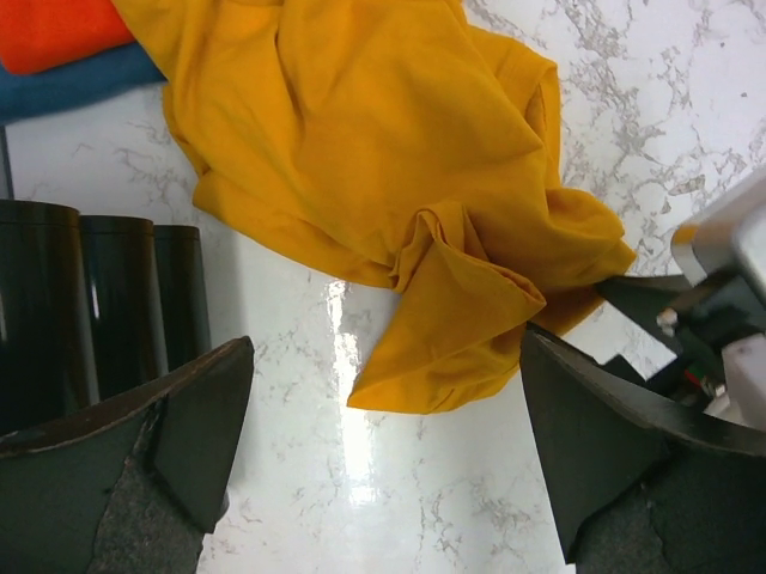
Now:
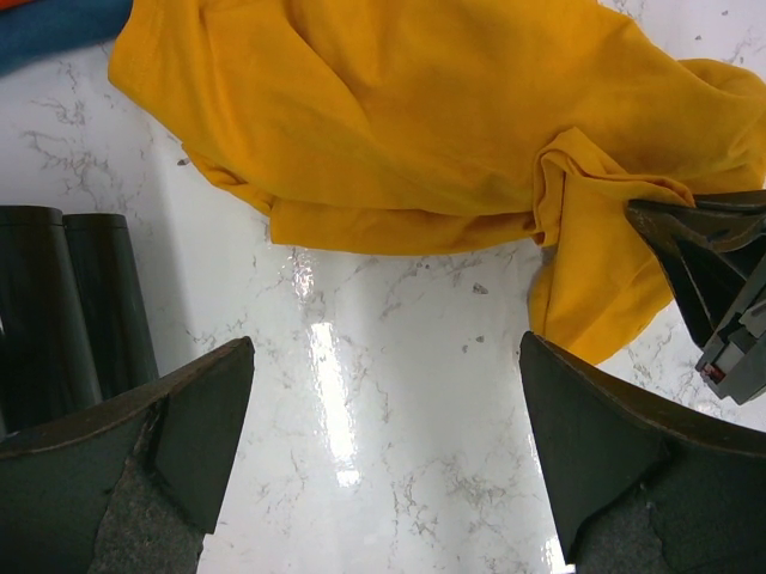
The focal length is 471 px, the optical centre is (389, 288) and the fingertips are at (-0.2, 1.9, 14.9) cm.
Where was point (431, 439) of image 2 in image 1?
[461, 459]
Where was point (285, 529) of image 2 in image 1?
[315, 532]
